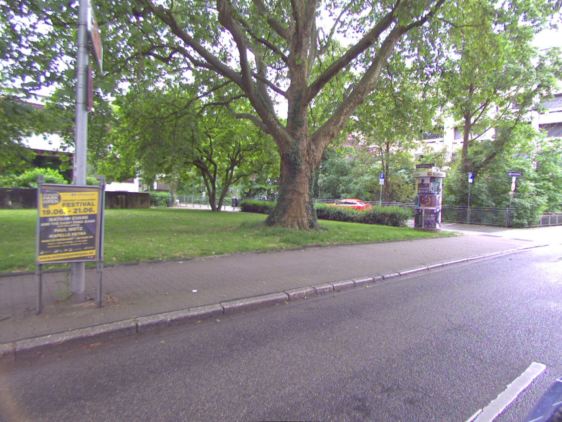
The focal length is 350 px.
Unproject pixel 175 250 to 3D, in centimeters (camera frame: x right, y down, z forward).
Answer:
(-242, 87, 810)

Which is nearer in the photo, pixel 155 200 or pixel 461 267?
pixel 461 267

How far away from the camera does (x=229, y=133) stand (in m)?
24.9

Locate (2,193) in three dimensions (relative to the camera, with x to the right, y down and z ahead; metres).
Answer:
(-16.33, -0.97, 20.78)

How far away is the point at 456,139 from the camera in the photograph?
41.9 m

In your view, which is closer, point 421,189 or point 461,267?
point 461,267

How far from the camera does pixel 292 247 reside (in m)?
9.62

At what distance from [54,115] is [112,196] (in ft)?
40.6

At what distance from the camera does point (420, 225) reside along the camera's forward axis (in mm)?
16423

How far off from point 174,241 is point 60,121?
348 inches

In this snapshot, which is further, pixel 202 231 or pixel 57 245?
pixel 202 231

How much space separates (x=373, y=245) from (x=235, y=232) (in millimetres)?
4490

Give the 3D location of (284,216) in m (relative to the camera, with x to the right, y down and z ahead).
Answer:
(0.13, 0.20, 12.17)

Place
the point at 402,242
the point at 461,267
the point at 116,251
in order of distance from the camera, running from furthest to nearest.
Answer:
the point at 402,242 → the point at 461,267 → the point at 116,251

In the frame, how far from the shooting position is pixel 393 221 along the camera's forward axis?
2042 centimetres

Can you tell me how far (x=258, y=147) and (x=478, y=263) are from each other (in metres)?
19.3

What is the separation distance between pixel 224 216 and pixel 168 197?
51.1 feet

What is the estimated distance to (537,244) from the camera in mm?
13937

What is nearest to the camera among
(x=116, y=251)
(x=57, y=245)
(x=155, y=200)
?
(x=57, y=245)

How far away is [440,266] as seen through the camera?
8807mm

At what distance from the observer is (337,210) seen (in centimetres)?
2316

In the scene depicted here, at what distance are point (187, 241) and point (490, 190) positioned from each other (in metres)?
22.5

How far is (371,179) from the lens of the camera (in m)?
31.5
